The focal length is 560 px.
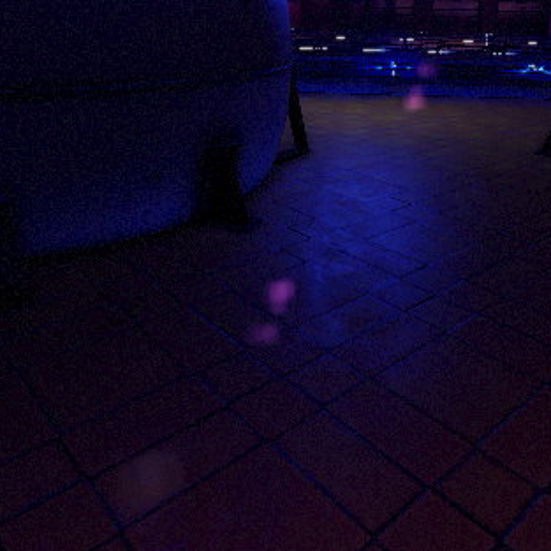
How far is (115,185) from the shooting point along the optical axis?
19.4 feet

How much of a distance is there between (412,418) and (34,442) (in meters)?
2.28

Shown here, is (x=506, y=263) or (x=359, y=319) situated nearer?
(x=359, y=319)

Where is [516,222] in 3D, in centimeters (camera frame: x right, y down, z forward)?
(300, -66, 663)

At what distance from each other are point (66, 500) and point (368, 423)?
1.71m

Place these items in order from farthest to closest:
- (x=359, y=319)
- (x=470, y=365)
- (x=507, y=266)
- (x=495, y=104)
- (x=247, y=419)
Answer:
(x=495, y=104), (x=507, y=266), (x=359, y=319), (x=470, y=365), (x=247, y=419)

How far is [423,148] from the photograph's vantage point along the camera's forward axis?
10053 millimetres

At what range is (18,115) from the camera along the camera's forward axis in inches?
203

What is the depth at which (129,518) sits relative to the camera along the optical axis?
3235 mm

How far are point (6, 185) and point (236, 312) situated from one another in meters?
2.44

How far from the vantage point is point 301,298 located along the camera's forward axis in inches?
204

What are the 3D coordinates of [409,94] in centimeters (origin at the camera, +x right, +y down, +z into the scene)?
(405, -550, 1601)

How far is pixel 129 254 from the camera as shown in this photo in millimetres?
6161

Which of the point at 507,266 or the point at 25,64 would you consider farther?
the point at 507,266

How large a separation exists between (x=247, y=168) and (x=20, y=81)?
9.50 feet

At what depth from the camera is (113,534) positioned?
3.16 m

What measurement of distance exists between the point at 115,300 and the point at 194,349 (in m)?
1.14

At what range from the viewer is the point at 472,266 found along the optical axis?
5.59 m

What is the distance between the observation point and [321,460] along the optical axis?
11.4ft

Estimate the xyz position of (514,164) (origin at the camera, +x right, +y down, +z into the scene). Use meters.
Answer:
(4.10, -1.89, 8.99)

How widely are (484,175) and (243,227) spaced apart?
4.20 m

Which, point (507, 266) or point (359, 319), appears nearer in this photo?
point (359, 319)

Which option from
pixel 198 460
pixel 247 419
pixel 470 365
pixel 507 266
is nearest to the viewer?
pixel 198 460
